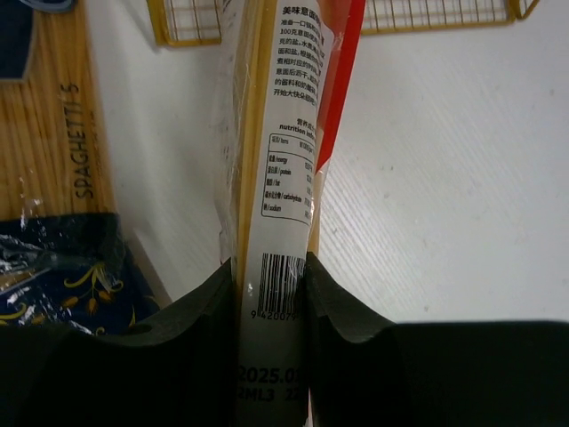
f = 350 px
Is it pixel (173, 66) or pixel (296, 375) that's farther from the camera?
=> pixel (173, 66)
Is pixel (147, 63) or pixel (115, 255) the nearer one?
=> pixel (115, 255)
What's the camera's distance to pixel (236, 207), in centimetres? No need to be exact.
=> 12 cm
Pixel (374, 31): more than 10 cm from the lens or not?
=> yes
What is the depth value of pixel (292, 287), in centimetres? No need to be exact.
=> 11 cm
